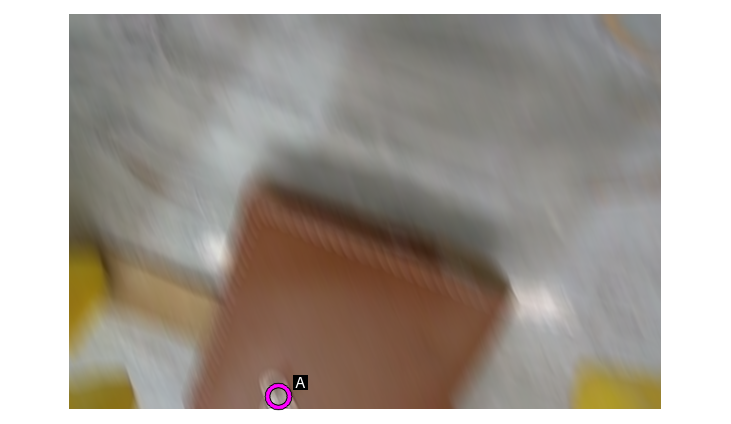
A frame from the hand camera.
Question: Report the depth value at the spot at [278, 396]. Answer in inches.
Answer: 5.6 inches

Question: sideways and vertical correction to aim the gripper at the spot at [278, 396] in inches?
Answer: 0.8 inches left / 1.5 inches down

